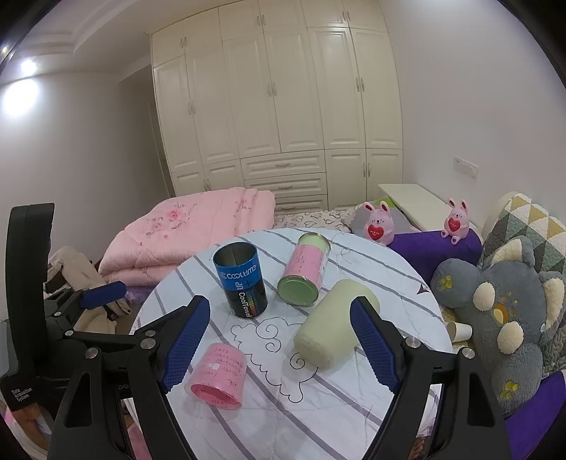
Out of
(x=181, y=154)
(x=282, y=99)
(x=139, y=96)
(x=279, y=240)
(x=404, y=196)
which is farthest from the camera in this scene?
(x=139, y=96)

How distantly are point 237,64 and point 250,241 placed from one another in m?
1.823

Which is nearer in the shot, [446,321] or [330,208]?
[446,321]

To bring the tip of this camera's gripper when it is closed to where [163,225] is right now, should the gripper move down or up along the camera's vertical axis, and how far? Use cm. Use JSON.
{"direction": "up", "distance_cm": 13.5}

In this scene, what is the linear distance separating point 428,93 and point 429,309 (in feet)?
5.237

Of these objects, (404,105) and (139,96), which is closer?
(404,105)

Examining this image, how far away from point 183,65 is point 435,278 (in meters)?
2.464

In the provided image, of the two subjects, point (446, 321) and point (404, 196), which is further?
point (404, 196)

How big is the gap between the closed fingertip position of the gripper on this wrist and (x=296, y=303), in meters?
0.225

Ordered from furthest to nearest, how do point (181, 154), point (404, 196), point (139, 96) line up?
point (139, 96) → point (181, 154) → point (404, 196)

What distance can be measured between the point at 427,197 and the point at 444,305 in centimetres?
99.9

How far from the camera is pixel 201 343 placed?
29.2 centimetres

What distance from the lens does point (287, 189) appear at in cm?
204.8

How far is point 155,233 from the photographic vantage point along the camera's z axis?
1025 mm

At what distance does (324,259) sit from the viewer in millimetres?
370

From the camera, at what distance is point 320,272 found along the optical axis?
1.111 ft

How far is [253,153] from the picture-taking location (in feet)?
6.200

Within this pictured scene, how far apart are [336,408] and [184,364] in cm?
20.3

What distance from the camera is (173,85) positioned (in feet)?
5.004

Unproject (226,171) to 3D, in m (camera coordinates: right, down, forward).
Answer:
(-0.513, -0.689, 1.999)

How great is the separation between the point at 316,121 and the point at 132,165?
2529 millimetres

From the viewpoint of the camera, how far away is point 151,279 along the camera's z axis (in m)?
0.931

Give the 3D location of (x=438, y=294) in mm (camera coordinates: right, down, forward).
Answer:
(568, 187, 613)

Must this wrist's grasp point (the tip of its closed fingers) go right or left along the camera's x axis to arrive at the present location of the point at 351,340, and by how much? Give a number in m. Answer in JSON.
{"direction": "right", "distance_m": 0.082}

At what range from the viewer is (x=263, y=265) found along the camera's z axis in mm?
450

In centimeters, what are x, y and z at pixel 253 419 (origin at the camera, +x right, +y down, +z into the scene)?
(-2.9, 20.0, 18.6)

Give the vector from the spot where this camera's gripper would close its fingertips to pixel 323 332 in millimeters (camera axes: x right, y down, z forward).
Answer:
(48, 63, 97)
